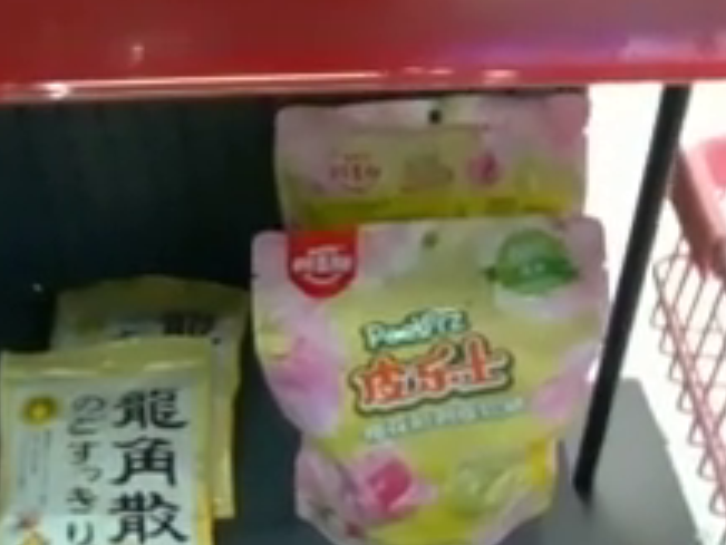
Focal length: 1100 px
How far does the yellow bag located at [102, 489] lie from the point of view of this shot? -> roughly 61.2 centimetres
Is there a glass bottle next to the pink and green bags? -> No, there is no glass bottle next to them.
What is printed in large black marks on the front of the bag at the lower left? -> East Asian characters
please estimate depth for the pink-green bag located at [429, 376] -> roughly 54.1 centimetres
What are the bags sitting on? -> A dark shelf
